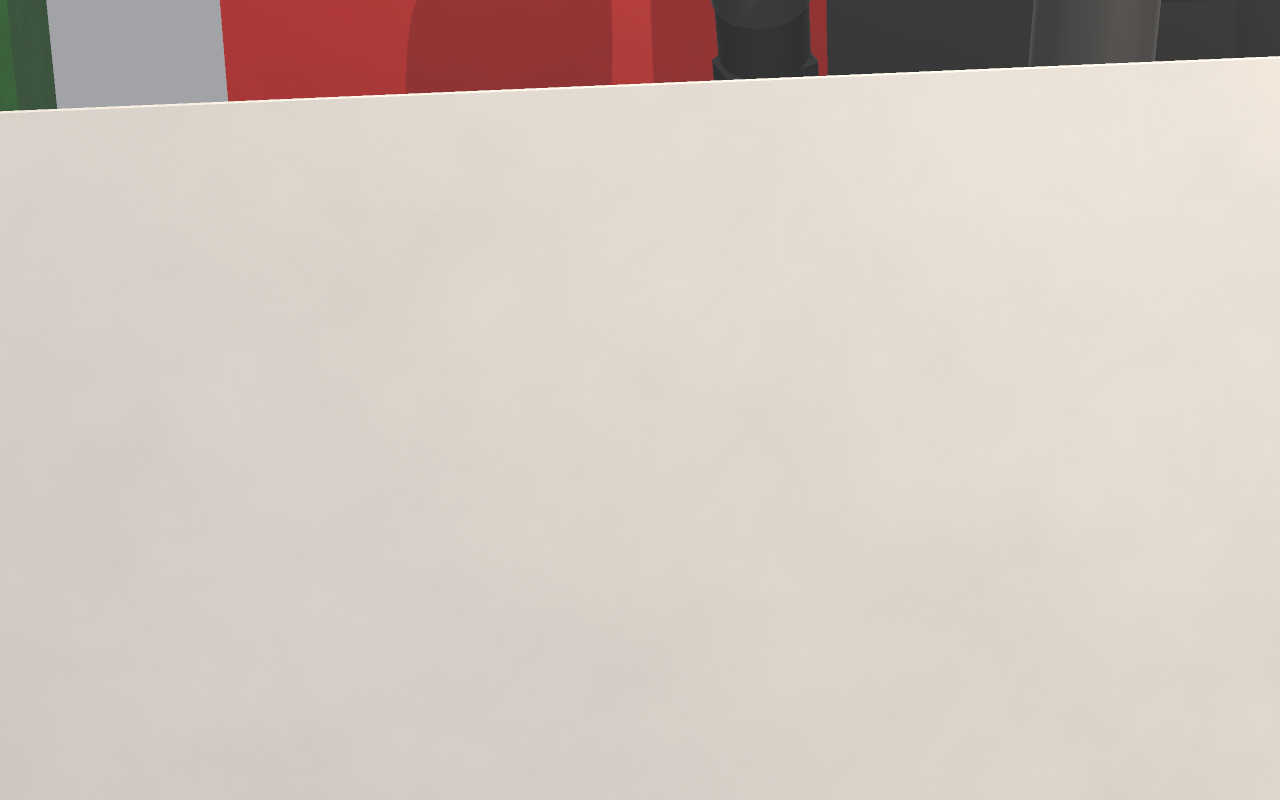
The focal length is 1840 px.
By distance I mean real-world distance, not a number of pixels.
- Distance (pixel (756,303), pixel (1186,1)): 85.5 centimetres
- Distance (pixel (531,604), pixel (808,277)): 13.1 centimetres
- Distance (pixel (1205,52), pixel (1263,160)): 75.6 centimetres
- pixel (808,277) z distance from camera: 55.6 centimetres
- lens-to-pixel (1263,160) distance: 56.4 centimetres
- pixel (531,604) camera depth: 56.6 centimetres
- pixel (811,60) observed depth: 128.9 centimetres
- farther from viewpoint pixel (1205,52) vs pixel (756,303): pixel (1205,52)
